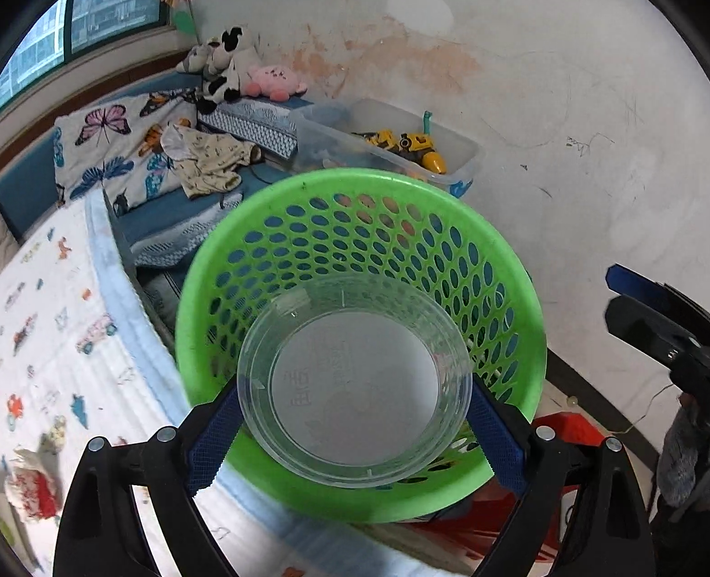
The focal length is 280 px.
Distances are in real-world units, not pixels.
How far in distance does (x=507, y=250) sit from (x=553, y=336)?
2.869 ft

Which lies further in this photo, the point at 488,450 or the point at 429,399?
the point at 429,399

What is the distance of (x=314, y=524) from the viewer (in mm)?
118

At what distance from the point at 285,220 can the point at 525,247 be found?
758mm

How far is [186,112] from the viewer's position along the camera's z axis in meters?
0.755

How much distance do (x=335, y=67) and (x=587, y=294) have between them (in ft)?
3.580

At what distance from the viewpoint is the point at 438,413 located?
0.100 m

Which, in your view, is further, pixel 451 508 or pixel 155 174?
pixel 155 174

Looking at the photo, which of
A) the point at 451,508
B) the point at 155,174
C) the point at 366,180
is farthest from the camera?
the point at 155,174

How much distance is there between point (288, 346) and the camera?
10.9 centimetres

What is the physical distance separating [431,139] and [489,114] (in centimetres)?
18.2

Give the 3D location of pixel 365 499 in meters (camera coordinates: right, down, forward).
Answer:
(0.006, 0.113, 0.120)

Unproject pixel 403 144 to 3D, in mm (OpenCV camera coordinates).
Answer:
(123, -371, 644)

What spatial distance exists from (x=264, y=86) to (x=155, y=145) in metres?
0.427

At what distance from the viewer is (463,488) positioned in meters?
0.122

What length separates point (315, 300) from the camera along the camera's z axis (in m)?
0.116

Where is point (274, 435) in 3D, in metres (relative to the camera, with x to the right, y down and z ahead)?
(-0.031, 0.057, 0.095)

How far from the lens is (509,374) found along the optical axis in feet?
0.621

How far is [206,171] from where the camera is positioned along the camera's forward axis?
2.407 ft

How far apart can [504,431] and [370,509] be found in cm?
9.3

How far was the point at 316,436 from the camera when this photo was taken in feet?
0.314

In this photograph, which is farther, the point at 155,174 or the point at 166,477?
the point at 155,174

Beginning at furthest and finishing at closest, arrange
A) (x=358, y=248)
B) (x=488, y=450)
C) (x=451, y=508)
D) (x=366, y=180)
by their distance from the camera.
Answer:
(x=451, y=508) > (x=358, y=248) > (x=366, y=180) > (x=488, y=450)
